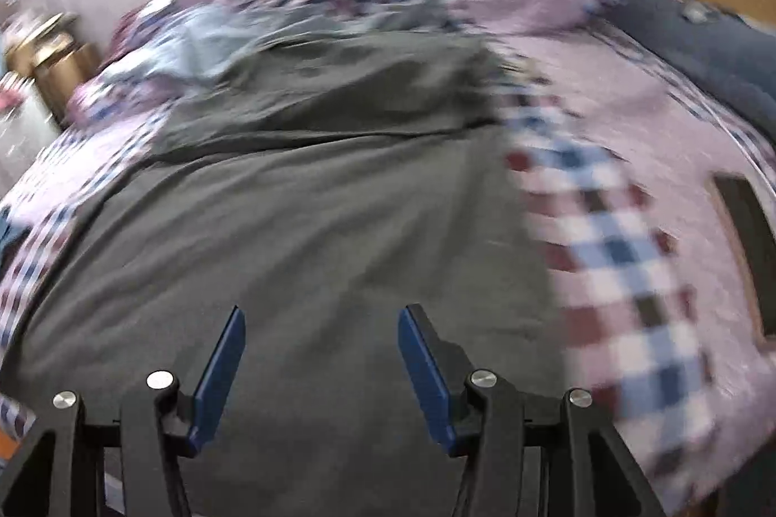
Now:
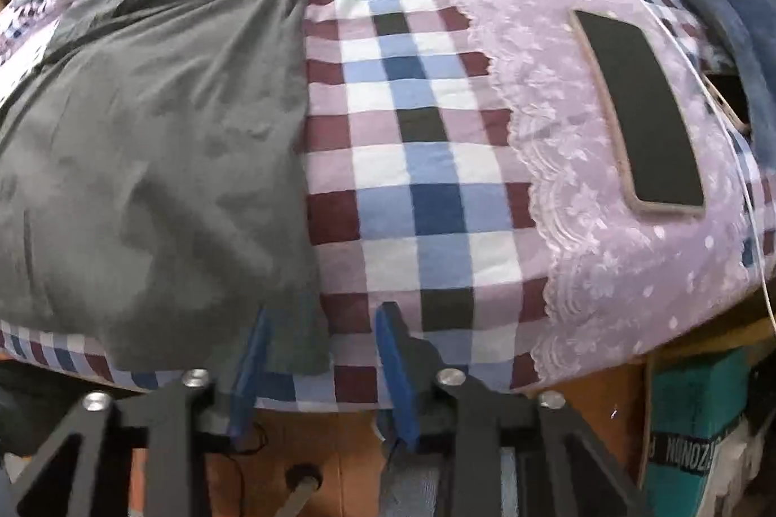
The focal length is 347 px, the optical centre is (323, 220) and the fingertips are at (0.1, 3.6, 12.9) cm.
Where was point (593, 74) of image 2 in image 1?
[730, 239]
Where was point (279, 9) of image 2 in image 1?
[492, 173]
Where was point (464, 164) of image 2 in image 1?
[678, 343]
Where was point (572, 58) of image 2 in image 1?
[719, 227]
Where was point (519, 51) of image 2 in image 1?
[688, 226]
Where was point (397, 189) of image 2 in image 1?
[641, 373]
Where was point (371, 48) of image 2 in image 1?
[589, 229]
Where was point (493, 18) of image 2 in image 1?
[664, 193]
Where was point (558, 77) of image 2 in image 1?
[714, 248]
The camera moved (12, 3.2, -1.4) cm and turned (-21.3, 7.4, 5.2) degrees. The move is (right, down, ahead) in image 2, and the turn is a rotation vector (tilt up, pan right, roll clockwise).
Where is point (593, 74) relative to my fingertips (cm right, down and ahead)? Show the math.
In image 1: (730, 239)
Lens distortion: too large to triangulate
Depth by eye ≈ 16.4 cm
Right of the camera ≈ 18.2 cm
Down from the camera ≈ -9.8 cm
Offset = (right, down, depth) − fingertips = (18.2, -9.8, 16.4) − (0.1, 3.6, 12.9) = (18.1, -13.4, 3.5) cm
Between the fingers? no
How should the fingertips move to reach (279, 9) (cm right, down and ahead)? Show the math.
In image 1: (492, 173)
Lens distortion: too large to triangulate
Depth by eye ≈ 22.1 cm
Right of the camera ≈ -3.3 cm
Down from the camera ≈ -15.7 cm
Offset = (right, down, depth) − fingertips = (-3.3, -15.7, 22.1) − (0.1, 3.6, 12.9) = (-3.4, -19.3, 9.2) cm
Between the fingers? no
